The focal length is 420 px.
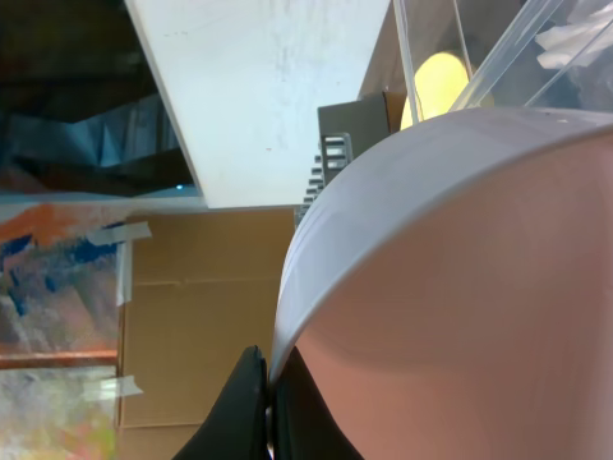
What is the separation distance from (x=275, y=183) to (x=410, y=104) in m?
0.681

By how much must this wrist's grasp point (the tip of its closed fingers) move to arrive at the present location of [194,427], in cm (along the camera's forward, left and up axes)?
(97.7, 28.8, -48.9)

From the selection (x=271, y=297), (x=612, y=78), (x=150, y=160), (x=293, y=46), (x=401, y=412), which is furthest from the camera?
(x=271, y=297)

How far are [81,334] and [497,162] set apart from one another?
1.290 metres

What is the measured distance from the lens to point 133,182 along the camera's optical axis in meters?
1.148

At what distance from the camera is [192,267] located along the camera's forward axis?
1179 mm

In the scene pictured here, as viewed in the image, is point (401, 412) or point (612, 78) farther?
point (612, 78)

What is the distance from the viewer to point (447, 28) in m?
0.406

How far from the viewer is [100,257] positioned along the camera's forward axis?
1181 millimetres

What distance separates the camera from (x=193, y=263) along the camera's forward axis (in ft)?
3.881

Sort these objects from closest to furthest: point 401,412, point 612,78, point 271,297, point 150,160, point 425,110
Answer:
point 401,412, point 612,78, point 425,110, point 150,160, point 271,297

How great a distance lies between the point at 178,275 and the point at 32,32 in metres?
0.703

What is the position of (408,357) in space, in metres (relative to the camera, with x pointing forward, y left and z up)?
(0.159, -0.037, -0.047)

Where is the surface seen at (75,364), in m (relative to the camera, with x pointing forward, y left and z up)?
(1.107, 0.651, -0.381)

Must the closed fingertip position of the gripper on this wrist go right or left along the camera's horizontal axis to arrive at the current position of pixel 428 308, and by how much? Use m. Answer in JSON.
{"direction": "right", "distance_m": 0.054}

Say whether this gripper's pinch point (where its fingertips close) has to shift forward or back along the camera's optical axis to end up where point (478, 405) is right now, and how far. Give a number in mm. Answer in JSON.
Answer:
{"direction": "forward", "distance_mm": 63}

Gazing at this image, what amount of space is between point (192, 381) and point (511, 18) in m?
1.071

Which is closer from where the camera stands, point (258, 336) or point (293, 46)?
point (293, 46)

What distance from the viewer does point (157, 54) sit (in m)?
0.627

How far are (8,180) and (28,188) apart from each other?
5.9 cm

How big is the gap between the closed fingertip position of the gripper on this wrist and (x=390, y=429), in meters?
0.076

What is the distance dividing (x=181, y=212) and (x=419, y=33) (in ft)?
3.003

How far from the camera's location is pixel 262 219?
124.0 centimetres

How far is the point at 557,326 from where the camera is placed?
0.152 meters

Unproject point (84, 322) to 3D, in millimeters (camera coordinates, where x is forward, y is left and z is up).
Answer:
(1135, 640, -268)

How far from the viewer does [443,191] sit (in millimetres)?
74
